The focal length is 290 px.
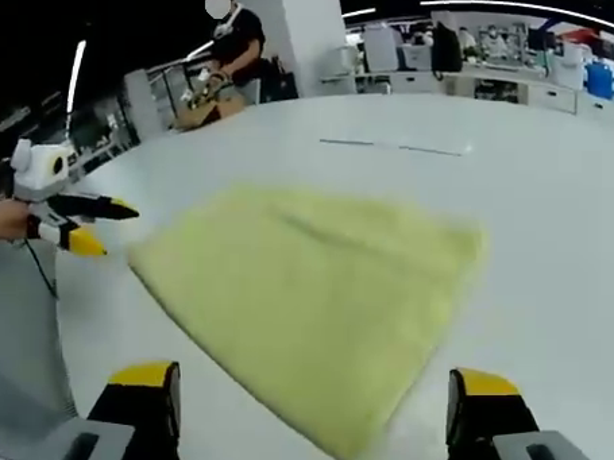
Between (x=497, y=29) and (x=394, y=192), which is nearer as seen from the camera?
(x=394, y=192)

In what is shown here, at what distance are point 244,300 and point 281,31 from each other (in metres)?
3.101

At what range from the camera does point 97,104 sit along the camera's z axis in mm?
3946

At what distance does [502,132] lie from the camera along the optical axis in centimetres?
45.8

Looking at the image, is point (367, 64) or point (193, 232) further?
point (367, 64)

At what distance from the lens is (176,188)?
534 mm

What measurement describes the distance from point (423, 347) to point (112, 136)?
19.394 feet

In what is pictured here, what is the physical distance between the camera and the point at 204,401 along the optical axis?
155 mm

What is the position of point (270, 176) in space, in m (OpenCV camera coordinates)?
(-0.059, -0.088, 0.459)

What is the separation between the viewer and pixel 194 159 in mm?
698

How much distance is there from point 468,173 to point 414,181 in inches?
3.24

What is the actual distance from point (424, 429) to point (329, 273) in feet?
0.478

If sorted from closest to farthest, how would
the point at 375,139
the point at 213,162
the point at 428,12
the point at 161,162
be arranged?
1. the point at 375,139
2. the point at 213,162
3. the point at 161,162
4. the point at 428,12

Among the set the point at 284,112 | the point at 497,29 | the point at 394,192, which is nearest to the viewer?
the point at 394,192

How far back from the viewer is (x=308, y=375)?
16.2cm

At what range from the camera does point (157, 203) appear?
0.489 metres

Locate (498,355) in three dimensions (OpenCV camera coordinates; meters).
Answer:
(0.119, 0.078, 0.137)

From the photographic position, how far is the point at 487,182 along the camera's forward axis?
0.308 m

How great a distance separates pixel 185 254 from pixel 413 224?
25.0cm

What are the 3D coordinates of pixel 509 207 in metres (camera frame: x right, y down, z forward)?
(0.223, -0.026, 0.258)

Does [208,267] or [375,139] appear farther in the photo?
[375,139]

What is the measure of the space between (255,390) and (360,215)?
0.203 meters

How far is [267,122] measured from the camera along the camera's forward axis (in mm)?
919
